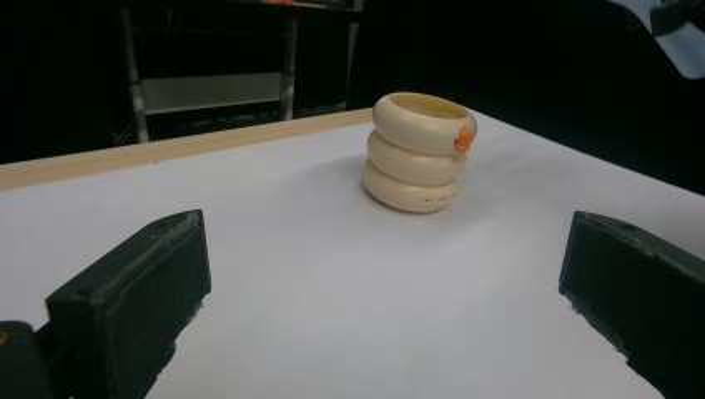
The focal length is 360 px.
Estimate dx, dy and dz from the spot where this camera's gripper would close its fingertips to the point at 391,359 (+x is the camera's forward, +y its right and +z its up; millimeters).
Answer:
(107, 14, -91)

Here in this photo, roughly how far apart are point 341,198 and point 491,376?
0.211 metres

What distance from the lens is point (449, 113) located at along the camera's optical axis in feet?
1.229

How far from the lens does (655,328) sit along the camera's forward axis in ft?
0.225

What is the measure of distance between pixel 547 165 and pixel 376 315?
43.4cm

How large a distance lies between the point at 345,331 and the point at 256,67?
5.916 ft

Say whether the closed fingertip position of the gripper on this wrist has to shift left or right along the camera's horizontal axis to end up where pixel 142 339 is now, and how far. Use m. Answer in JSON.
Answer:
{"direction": "left", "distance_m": 0.047}

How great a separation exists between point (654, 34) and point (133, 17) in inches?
65.03

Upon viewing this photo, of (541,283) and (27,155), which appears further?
(27,155)

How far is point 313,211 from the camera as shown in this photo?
345 millimetres

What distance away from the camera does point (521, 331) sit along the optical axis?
257 mm

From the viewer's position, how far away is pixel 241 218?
317 millimetres

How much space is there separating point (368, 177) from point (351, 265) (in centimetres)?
11.3

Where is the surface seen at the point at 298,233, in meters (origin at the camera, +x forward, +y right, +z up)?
(0.313, -0.047, -0.029)

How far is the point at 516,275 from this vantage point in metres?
0.312

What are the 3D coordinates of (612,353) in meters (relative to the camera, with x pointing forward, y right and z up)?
(0.254, 0.185, -0.109)

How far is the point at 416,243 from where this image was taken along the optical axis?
32.8 centimetres

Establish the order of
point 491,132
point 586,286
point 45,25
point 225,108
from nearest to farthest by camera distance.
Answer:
1. point 586,286
2. point 491,132
3. point 45,25
4. point 225,108

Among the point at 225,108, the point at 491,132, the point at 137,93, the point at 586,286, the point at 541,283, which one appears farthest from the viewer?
the point at 225,108

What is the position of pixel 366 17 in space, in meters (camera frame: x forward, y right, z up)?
(1.388, 0.054, 0.704)

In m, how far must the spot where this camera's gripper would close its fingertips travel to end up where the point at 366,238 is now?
0.211

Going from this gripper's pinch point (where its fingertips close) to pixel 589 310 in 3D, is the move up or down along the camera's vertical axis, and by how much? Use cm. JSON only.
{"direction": "down", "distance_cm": 1.8}

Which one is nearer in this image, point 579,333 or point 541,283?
point 579,333

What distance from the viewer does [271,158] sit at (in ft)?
1.395

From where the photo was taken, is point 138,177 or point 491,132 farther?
point 491,132

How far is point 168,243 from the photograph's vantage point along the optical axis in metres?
0.073

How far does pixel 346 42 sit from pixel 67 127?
165.0 cm
